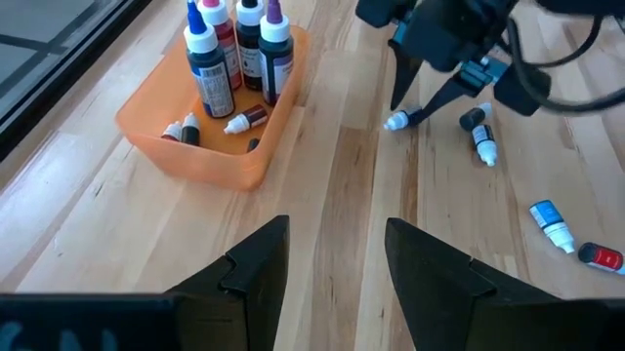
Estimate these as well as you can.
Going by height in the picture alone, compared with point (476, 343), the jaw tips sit higher.
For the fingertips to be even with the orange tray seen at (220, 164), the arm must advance 0.156 meters.
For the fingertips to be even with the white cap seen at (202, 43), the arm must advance 0.208 meters.
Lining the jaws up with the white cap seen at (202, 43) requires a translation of 0.111 meters left and 0.073 meters up.
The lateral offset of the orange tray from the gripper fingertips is 0.090 meters left.
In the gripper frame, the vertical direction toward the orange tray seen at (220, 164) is down.
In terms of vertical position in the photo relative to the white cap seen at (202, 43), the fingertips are further down.
